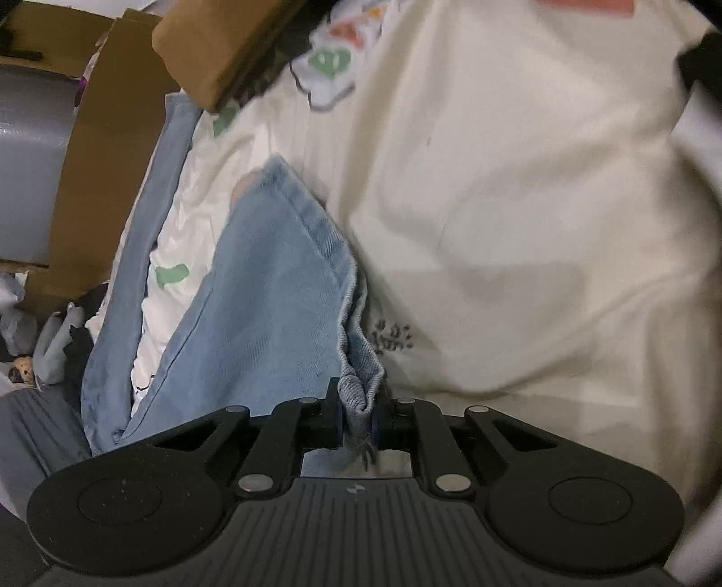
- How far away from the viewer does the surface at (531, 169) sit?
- The distance from the camera to the surface at (531, 169) is 5.2 in.
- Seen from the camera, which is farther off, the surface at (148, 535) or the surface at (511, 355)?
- Between the surface at (148, 535) and the surface at (511, 355), the object deeper in the scene is the surface at (511, 355).
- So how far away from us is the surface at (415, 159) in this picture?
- From where the picture was taken, the surface at (415, 159) is about 6.7 in away.
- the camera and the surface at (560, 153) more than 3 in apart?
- yes
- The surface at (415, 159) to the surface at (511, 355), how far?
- The segment joining the surface at (415, 159) and the surface at (511, 355) has a length of 4.5 in.
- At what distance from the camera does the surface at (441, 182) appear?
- From the viewpoint of this photo, the surface at (441, 182) is 6.3 in away.
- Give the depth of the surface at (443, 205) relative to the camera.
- The distance from the camera to the surface at (443, 205) is 6.3 in.
